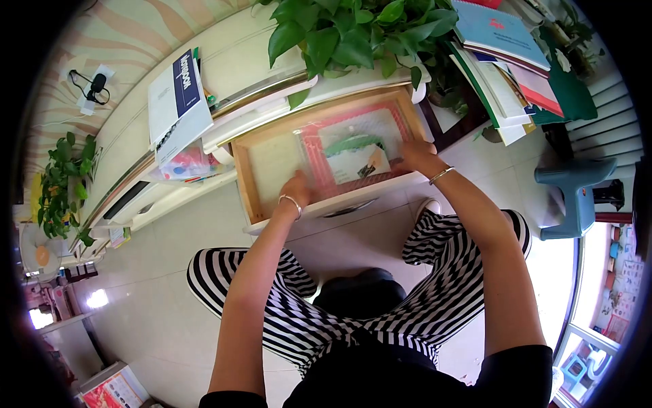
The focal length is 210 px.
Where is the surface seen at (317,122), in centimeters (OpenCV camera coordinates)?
(-4.0, -23.8, 53.7)

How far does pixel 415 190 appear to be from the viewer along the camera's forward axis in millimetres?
701

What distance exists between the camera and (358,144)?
1.674 ft

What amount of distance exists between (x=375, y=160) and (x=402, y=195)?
0.241 metres

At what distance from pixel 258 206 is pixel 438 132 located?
1.896 feet

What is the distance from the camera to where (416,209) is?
27.46 inches

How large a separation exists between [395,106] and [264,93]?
377mm

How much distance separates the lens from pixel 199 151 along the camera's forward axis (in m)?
0.500

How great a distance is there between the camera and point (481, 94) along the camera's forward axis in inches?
10.20

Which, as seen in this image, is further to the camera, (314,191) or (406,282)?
(406,282)

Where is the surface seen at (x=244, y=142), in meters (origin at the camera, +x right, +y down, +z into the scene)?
(-0.254, -0.193, 0.547)

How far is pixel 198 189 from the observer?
2.166 feet

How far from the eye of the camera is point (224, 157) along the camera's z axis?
496 mm

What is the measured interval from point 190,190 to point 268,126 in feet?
1.334

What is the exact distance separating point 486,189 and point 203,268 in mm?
955

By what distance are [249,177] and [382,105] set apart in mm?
419

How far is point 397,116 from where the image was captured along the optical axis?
52.3cm

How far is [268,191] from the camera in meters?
0.562

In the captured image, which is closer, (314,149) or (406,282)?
(314,149)

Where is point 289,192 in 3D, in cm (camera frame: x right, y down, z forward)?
(-9.1, -3.5, 43.4)
